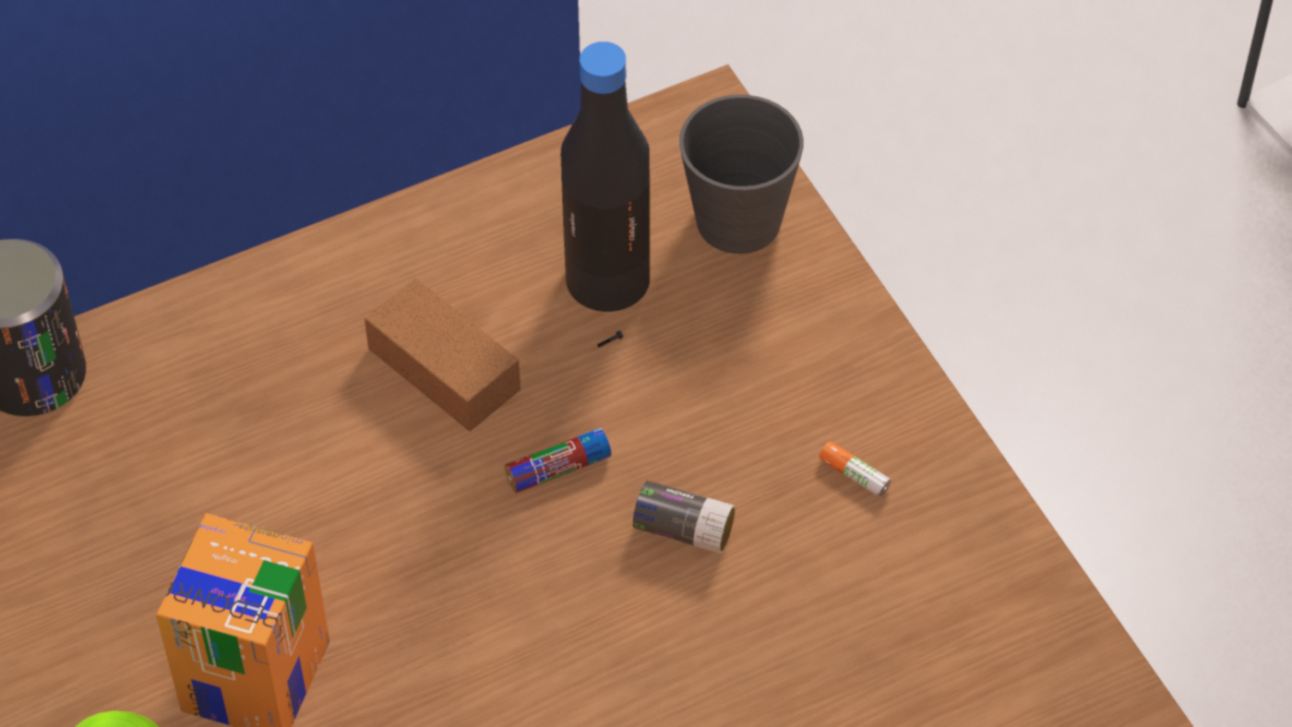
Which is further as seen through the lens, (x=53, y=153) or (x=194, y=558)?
(x=53, y=153)

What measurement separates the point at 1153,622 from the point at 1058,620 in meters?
0.793

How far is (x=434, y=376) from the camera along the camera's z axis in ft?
6.623

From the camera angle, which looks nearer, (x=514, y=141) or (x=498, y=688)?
(x=498, y=688)

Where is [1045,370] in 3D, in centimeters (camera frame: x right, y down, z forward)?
(38.4, 0.7, 287.7)

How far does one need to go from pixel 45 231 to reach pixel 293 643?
714mm

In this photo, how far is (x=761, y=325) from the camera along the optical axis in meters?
2.086

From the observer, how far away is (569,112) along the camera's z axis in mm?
2660

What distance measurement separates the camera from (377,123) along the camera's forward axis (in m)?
2.547

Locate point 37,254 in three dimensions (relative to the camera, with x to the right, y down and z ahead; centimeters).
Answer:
(-40.4, -7.3, 198.5)

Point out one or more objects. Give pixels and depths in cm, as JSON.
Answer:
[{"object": "bottle", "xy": [605, 189], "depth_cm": 198.4}, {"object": "box", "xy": [443, 354], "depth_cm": 202.6}]

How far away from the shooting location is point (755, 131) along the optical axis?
2.114 meters

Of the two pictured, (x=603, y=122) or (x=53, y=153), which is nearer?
(x=603, y=122)

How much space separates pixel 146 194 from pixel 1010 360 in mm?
878

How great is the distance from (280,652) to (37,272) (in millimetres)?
331

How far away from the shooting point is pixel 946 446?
202.5 centimetres

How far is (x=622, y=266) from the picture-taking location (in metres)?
2.054

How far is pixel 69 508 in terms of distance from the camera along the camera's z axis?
1997 mm
